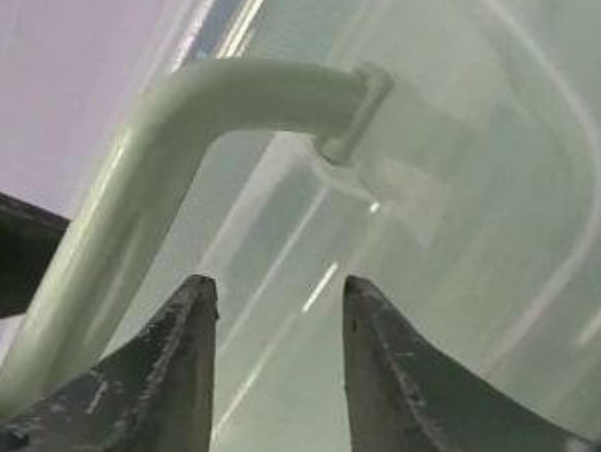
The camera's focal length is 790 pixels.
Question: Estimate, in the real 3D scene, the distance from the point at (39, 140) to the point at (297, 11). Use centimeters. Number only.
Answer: 53.6

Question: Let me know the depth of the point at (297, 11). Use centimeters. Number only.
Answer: 19.5

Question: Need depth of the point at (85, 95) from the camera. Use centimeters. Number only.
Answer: 68.6

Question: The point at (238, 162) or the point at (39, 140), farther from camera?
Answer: point at (39, 140)

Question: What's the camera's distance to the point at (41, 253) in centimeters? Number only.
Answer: 20.2

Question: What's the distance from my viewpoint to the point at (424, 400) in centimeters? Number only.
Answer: 8.8

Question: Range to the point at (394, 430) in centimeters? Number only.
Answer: 8.3

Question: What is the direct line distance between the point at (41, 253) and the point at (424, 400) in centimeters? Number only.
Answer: 14.0

